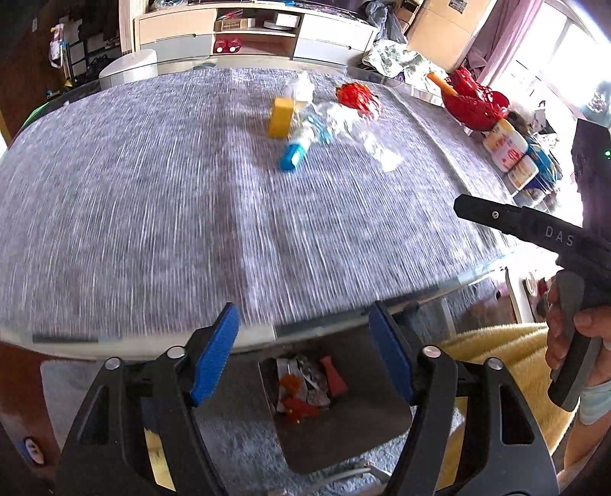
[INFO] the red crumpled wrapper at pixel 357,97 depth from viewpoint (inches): 10.5
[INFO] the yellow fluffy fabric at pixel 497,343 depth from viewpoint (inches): 12.3
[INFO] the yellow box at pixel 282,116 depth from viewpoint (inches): 8.0
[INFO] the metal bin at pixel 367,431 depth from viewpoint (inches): 10.8
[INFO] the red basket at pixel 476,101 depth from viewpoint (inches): 14.7
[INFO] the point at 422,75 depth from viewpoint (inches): 46.3
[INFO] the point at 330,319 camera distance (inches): 6.0
